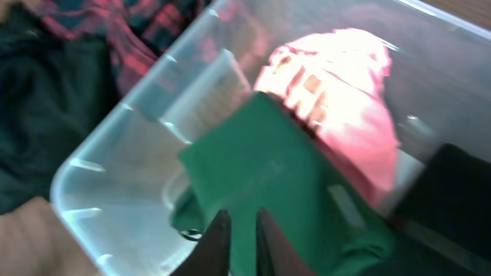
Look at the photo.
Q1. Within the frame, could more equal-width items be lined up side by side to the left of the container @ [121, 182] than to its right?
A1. no

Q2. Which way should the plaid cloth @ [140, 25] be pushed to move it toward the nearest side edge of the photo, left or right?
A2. left

